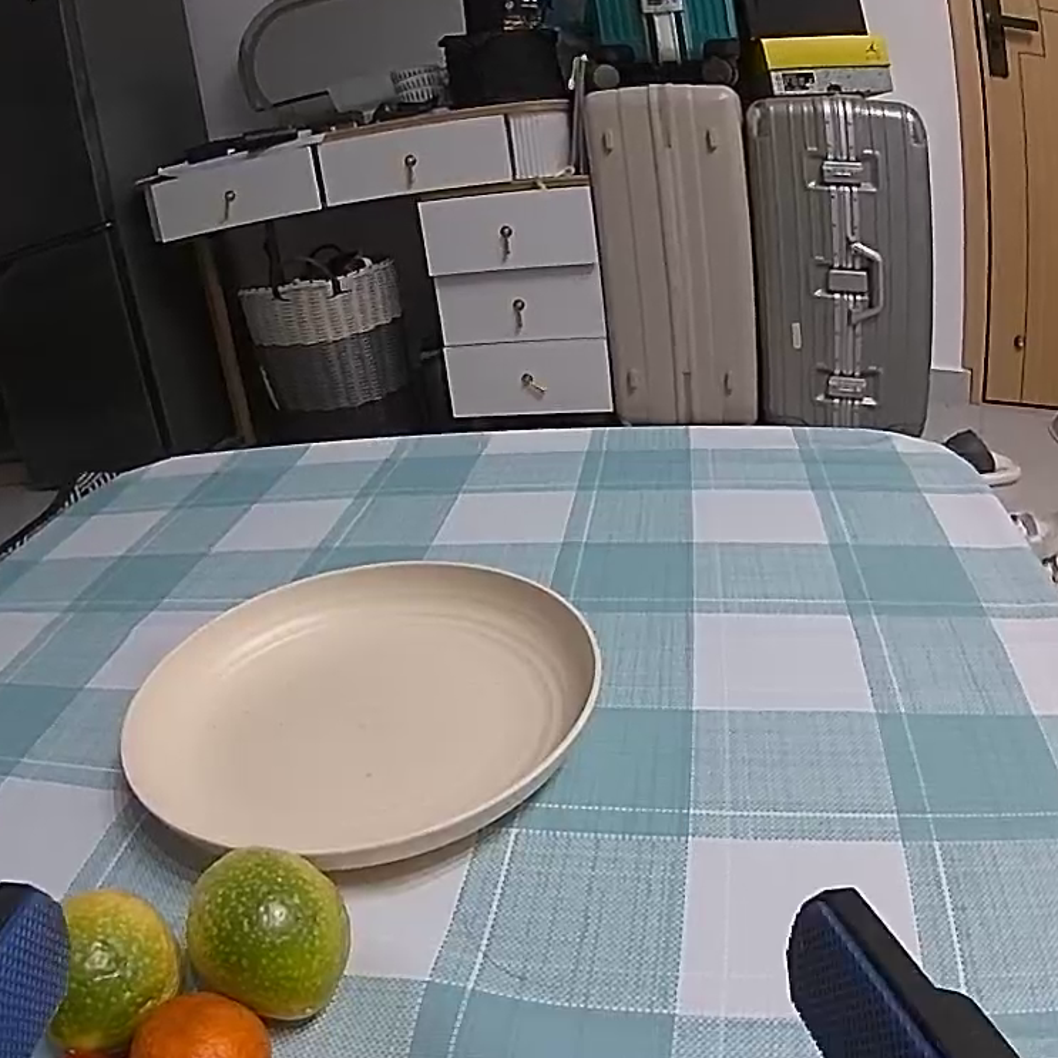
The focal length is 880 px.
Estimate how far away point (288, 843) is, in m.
0.341
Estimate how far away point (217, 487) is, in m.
0.723
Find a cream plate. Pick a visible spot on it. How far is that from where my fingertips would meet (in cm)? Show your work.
Where the fingertips would meet: pixel (436, 899), depth ≈ 12.9 cm
Cream plate: pixel (360, 715), depth ≈ 40.5 cm
Ahead = object depth - fingertip depth = 40.5 - 12.9 = 27.6 cm
Right of the fingertips ≈ -3.3 cm
Down from the fingertips ≈ -1.0 cm
Total distance = √(ahead² + right² + down²) = √(27.6² + (-3.3)² + (-1.0)²) = 27.8 cm
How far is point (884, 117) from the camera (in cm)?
130.6
